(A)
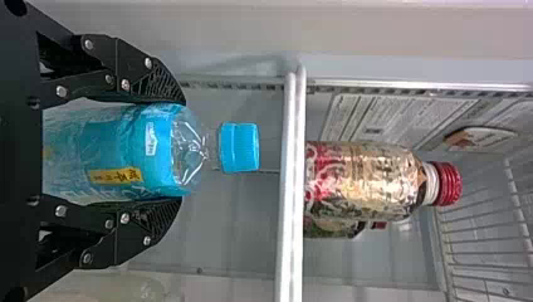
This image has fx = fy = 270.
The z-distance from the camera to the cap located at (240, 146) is 17.1 centimeters.
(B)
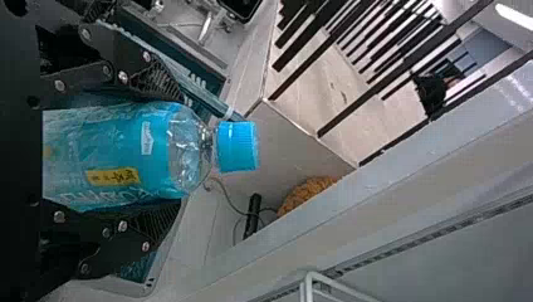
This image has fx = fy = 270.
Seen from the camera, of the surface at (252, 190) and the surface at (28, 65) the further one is the surface at (252, 190).
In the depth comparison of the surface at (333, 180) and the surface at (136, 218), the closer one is the surface at (136, 218).
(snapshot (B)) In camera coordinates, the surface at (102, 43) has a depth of 12.1 centimeters.
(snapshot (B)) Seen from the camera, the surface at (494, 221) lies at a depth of 25.4 centimeters.
